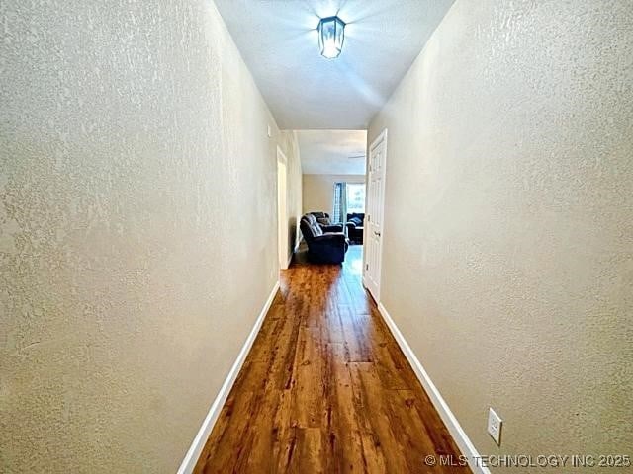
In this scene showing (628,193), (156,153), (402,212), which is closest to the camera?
(628,193)

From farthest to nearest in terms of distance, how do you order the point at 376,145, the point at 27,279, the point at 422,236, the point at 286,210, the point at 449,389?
the point at 286,210
the point at 376,145
the point at 422,236
the point at 449,389
the point at 27,279

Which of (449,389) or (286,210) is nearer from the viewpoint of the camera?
(449,389)

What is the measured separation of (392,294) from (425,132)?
1471 millimetres

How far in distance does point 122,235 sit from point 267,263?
238 centimetres

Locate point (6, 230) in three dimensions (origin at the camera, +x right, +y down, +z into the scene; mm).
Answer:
(-563, -12, 519)

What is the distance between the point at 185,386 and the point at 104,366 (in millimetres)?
562

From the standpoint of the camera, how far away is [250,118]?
2.34 metres

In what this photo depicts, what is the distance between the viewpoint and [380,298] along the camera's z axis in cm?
313

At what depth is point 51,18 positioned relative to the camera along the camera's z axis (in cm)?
61

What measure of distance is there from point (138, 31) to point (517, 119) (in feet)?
4.30

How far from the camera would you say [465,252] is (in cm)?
138

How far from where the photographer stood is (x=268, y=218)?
325 centimetres

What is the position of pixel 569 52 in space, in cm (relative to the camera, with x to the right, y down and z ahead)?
(73, -53, 83)

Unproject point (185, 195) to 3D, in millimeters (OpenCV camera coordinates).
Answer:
(-558, -179, 1216)

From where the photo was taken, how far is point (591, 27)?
759mm

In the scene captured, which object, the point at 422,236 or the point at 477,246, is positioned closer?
the point at 477,246

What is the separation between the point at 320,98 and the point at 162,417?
280 centimetres

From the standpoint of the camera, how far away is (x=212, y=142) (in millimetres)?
1514

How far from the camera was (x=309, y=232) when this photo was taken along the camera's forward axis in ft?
17.7

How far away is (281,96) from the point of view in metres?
2.81

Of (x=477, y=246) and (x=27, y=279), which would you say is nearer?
(x=27, y=279)

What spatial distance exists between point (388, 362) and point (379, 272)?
120 cm
